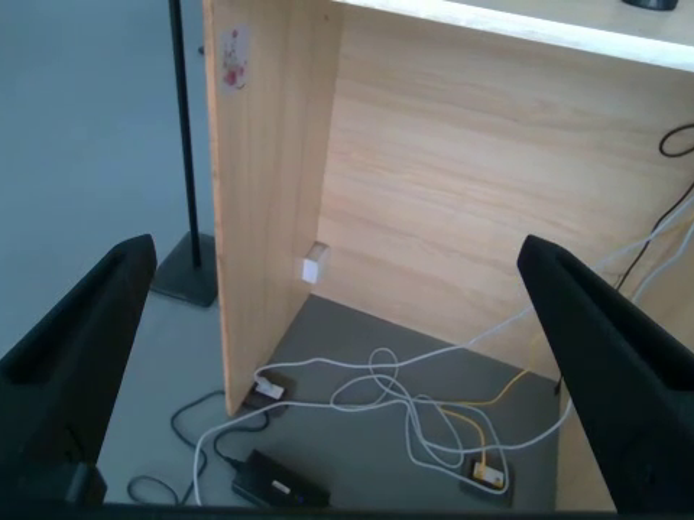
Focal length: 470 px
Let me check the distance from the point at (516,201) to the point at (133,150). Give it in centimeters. 151.7 cm
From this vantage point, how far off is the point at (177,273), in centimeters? 145.9 cm
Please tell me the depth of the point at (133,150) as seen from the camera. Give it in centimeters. 190.6 cm
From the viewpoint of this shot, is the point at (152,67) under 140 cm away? no
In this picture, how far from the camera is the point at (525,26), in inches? 17.4 in
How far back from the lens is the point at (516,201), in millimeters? 1103 mm
